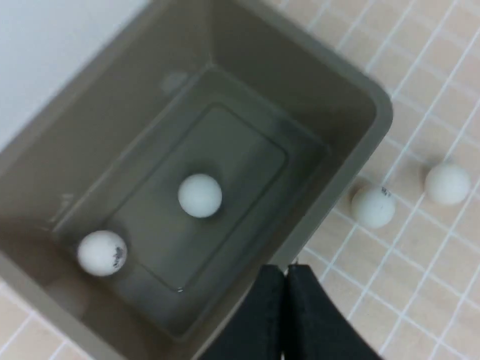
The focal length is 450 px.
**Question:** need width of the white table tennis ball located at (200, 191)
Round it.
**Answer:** 4 cm

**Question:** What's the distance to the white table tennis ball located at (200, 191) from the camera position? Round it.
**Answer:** 40 cm

